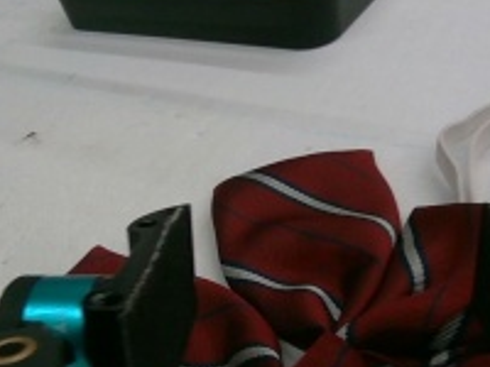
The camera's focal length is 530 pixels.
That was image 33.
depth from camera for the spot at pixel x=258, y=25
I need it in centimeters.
28.4

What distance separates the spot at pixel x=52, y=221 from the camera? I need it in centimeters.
21.0

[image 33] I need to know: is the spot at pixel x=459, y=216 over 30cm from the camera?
no

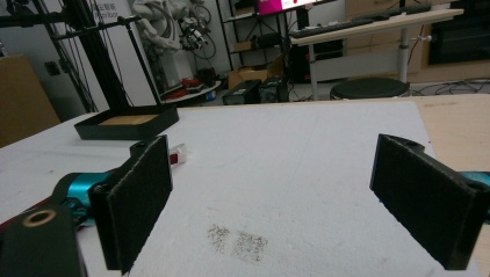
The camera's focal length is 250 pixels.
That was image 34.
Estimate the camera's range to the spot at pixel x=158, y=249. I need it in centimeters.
19.9

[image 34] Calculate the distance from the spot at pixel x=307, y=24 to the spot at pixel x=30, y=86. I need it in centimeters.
196.2

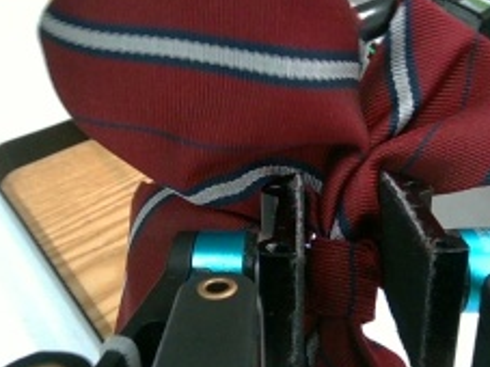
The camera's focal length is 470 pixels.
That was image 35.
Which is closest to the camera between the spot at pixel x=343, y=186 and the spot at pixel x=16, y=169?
spot at pixel x=343, y=186

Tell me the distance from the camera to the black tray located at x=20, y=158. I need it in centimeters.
29.7

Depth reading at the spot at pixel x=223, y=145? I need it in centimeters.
9.6

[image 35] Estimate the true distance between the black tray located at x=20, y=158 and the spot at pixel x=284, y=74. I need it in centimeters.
25.2

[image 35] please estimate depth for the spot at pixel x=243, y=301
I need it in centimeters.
6.5

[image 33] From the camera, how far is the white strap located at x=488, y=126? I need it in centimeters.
19.0

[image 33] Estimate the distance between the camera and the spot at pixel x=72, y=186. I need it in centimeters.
22.5

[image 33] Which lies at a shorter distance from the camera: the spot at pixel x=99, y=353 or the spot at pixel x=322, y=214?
spot at pixel x=99, y=353

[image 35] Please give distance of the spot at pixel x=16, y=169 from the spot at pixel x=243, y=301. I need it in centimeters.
27.1

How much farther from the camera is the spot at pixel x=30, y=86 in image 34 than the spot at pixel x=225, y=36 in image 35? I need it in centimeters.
163.9

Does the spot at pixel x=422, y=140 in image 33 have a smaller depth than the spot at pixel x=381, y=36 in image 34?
yes

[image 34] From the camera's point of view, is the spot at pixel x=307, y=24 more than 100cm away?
yes

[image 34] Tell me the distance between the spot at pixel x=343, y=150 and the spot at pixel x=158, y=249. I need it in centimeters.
20.8

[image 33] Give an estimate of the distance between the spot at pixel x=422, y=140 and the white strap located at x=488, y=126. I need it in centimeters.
2.4

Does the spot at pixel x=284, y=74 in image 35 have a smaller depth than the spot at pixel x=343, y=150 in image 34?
yes

